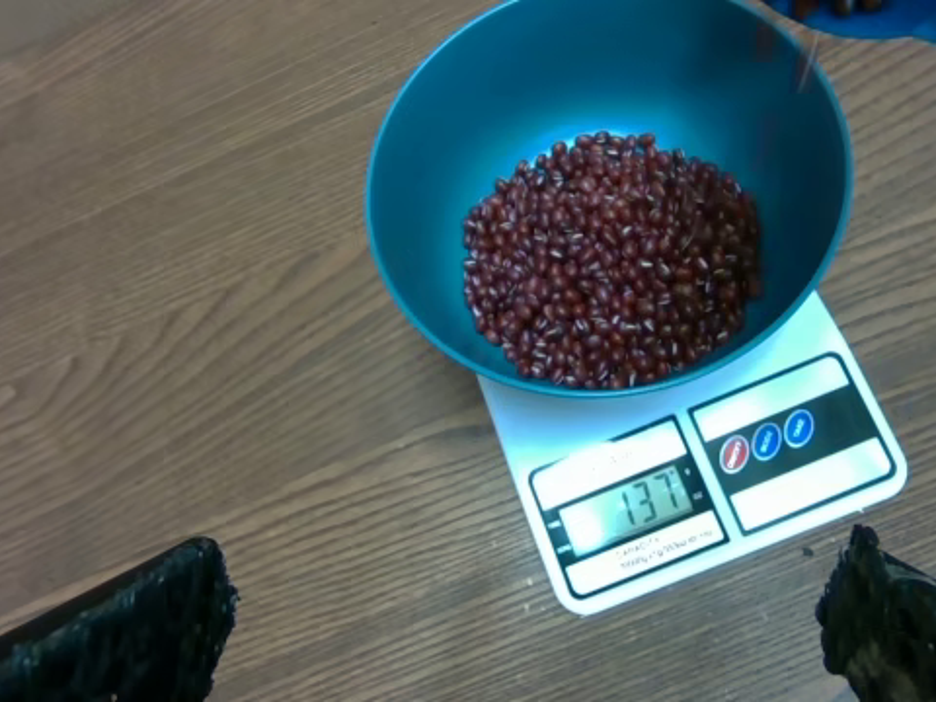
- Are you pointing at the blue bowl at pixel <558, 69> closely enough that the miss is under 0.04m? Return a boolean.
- false
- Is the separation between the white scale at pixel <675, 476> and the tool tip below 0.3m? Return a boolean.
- true
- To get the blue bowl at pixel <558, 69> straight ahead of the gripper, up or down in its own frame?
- up
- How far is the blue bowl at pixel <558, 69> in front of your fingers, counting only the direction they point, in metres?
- ~0.230m
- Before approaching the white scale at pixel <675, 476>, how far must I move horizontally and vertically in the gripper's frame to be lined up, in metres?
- 0.057m to the right / 0.090m down
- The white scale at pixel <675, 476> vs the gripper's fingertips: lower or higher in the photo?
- higher
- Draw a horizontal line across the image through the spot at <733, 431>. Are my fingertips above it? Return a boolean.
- false
